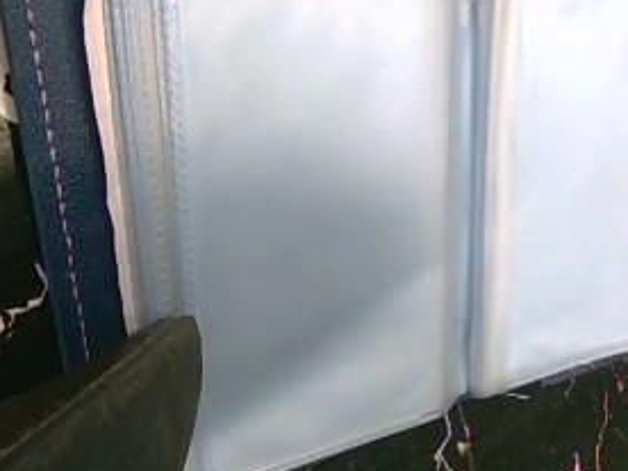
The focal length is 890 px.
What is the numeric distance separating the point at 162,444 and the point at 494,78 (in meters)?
0.090

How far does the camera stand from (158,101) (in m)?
0.141

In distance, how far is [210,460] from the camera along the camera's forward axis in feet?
0.546

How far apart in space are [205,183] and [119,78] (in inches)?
0.86

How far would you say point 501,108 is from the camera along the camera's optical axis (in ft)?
0.559

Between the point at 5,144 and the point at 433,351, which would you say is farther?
the point at 433,351

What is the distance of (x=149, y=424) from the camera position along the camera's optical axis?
126 mm

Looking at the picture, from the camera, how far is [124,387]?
11.7cm

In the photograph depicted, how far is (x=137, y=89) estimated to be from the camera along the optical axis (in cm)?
13.9

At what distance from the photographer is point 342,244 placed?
6.53 inches

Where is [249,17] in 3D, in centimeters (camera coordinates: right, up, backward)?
(-1.0, 3.4, -14.2)

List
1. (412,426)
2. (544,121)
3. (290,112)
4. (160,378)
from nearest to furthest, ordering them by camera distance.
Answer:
(160,378)
(290,112)
(544,121)
(412,426)

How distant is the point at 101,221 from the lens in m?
0.146

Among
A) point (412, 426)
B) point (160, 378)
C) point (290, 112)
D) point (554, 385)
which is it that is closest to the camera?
point (160, 378)

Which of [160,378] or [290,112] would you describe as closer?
[160,378]

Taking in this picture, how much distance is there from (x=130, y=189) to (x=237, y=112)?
0.021 metres

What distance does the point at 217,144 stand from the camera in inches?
5.81

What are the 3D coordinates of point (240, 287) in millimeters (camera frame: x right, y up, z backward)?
(-12, -9, -157)

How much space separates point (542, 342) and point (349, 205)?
62 millimetres

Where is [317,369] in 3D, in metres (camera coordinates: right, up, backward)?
(0.001, -0.026, -0.172)

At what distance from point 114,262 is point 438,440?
0.315 ft
